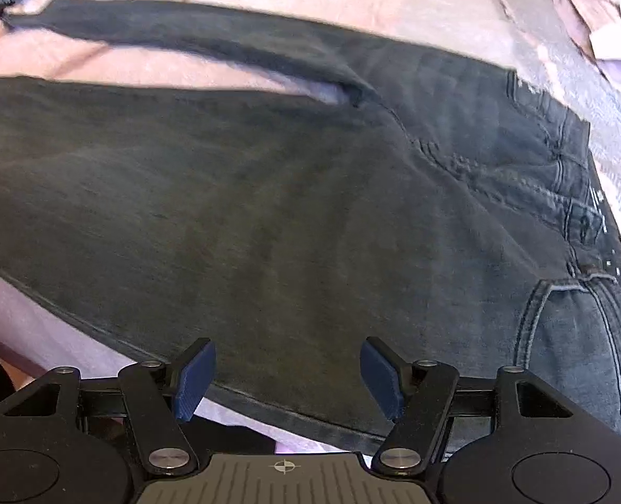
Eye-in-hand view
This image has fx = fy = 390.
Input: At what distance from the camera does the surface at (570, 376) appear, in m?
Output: 0.200 meters
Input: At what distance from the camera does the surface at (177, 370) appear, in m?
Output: 0.092 meters
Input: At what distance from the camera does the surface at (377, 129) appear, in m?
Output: 0.322 meters
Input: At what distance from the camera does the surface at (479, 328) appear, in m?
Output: 0.224 meters
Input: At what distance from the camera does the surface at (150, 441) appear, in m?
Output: 0.059 meters
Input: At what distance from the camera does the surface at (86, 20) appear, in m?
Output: 0.440 meters
